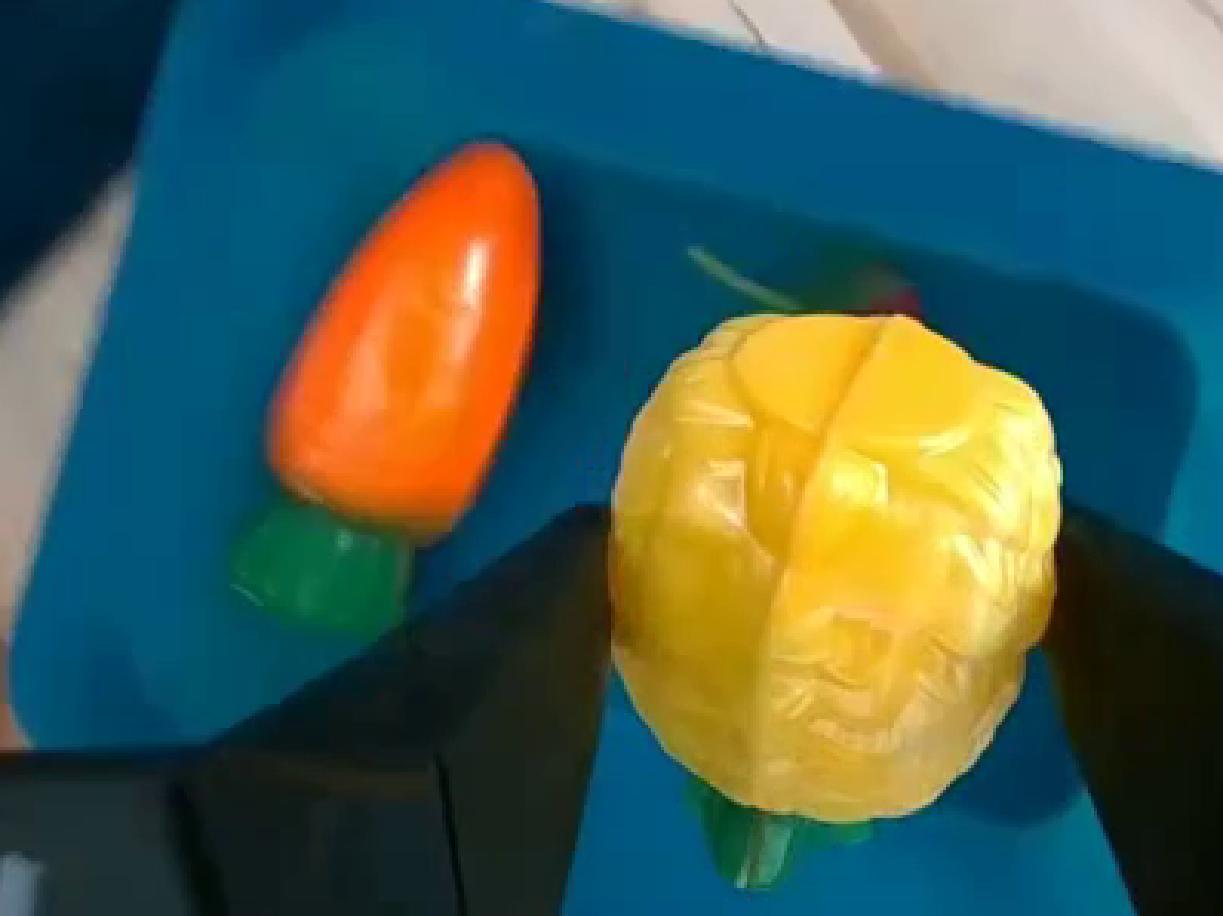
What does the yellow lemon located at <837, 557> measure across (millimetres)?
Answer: roughly 41mm
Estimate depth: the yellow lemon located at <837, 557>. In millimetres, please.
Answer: roughly 87mm
